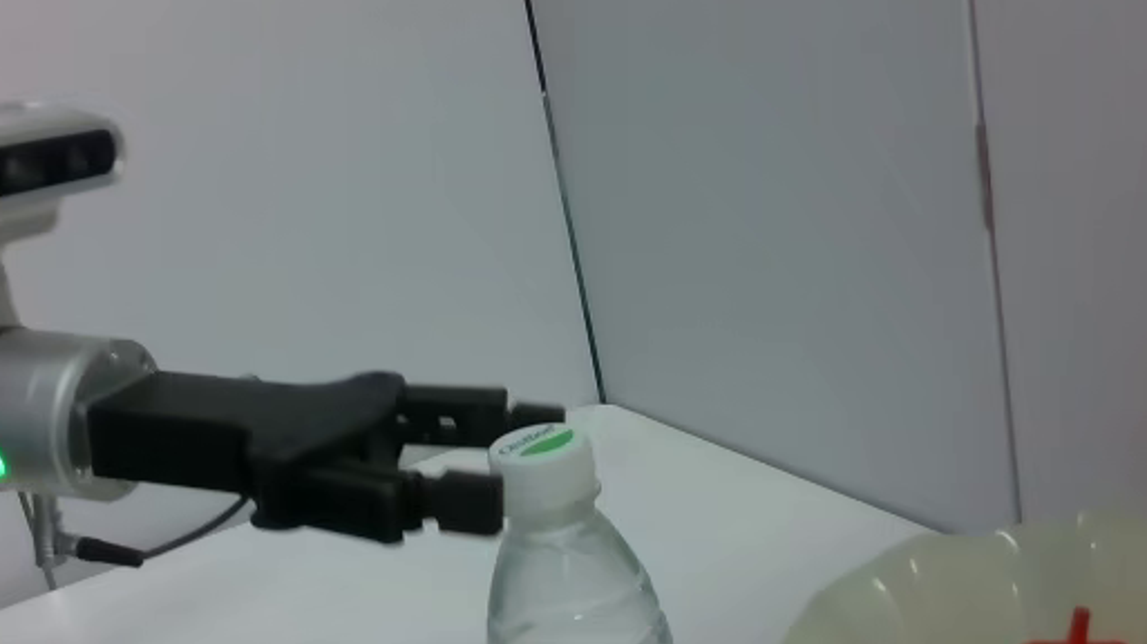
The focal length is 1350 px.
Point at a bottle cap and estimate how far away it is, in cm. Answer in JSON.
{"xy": [544, 463], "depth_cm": 40.4}
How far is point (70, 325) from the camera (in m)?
0.855
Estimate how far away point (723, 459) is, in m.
0.855
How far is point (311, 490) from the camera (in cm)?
42.0
